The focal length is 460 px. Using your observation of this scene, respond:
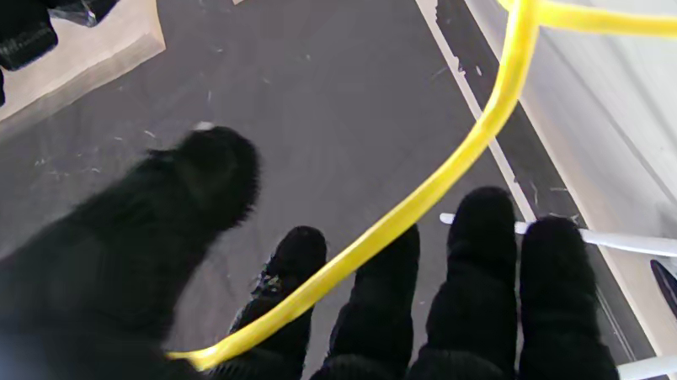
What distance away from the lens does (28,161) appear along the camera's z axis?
84.0 centimetres

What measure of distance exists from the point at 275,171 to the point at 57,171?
1.440 feet

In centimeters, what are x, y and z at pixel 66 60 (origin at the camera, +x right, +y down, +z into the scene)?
(-51.7, -24.7, 82.4)

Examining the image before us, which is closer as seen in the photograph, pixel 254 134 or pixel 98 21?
pixel 98 21

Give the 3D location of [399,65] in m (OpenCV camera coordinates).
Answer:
(0.089, -0.184, 0.676)

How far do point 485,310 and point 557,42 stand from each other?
1.153 ft

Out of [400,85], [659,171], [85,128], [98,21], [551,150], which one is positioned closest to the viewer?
[98,21]

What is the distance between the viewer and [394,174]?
65.3cm

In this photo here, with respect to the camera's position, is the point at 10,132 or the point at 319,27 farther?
the point at 10,132

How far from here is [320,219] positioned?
67.0 centimetres

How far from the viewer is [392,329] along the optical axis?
0.114 meters

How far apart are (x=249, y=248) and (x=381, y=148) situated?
246 millimetres

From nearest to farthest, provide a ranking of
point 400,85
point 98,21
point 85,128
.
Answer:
1. point 98,21
2. point 400,85
3. point 85,128

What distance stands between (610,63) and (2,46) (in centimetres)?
35.2

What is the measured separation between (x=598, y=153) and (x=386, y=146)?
11.16 inches

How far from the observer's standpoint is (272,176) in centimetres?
70.1

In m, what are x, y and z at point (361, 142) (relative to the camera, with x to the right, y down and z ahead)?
(0.033, -0.071, 0.673)

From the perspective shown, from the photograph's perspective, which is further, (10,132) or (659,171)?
(10,132)

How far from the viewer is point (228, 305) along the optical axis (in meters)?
0.685

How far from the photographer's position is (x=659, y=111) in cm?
29.6

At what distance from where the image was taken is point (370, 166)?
2.175 feet

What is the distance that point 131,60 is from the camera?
2.643 feet

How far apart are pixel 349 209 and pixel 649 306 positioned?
1.180 ft
